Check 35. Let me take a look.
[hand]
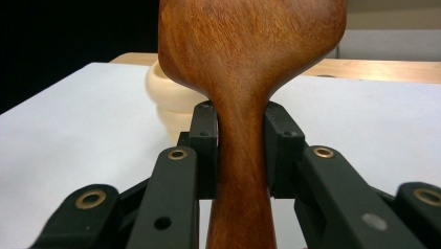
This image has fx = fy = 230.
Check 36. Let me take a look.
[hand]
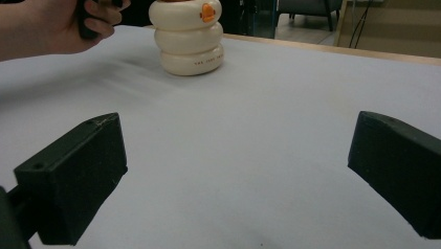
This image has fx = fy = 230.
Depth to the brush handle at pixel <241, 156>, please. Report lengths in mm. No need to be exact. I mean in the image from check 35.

approx. 87 millimetres

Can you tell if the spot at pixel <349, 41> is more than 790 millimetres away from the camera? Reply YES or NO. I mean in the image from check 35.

YES

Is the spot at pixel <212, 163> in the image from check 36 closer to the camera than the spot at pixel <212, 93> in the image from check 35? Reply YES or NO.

NO

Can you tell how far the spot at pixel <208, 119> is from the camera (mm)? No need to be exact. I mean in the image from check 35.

approx. 88 millimetres

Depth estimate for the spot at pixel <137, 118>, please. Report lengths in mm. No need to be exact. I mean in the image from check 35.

approx. 347 millimetres

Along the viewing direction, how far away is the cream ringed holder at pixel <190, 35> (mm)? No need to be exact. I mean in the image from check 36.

approx. 305 millimetres

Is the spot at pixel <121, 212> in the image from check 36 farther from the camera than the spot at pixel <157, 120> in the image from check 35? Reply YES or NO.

NO

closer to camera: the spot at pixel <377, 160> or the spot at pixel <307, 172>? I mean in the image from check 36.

the spot at pixel <377, 160>

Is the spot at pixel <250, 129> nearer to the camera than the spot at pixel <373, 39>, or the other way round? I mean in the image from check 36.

the spot at pixel <250, 129>

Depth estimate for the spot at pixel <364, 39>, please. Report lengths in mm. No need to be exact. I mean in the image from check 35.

approx. 1291 millimetres

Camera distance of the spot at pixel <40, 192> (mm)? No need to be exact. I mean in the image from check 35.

approx. 265 millimetres

